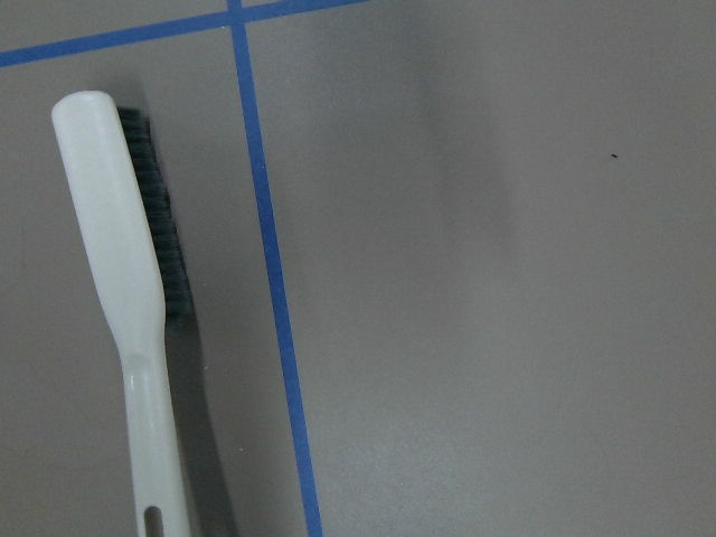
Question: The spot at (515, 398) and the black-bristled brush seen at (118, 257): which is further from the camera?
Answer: The spot at (515, 398) is farther.

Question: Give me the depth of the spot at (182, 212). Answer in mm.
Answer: Maybe 350 millimeters.

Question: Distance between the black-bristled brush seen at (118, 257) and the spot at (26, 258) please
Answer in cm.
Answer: Around 10.9 centimeters, point to point.

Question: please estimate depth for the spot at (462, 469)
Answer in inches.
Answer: 13.5 inches.

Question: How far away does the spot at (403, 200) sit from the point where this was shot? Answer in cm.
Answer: I'd say 34.5 centimeters.

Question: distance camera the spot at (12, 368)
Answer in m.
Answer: Maybe 0.355 meters.

